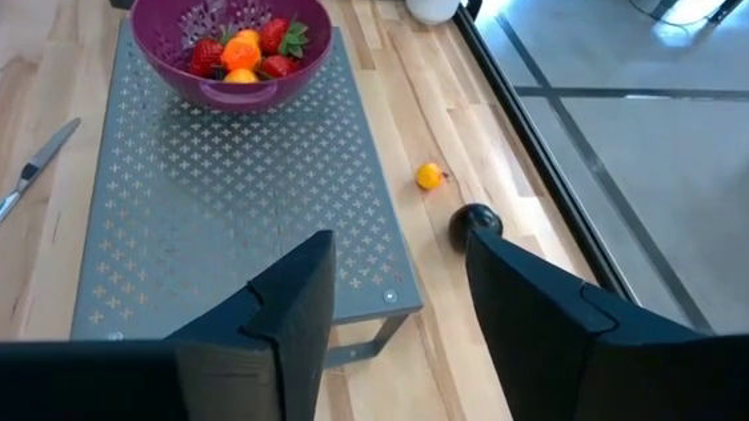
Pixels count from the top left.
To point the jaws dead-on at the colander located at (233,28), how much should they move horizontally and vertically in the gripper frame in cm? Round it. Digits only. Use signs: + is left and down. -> (13, -4)
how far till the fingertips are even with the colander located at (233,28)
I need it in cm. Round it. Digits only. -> 32
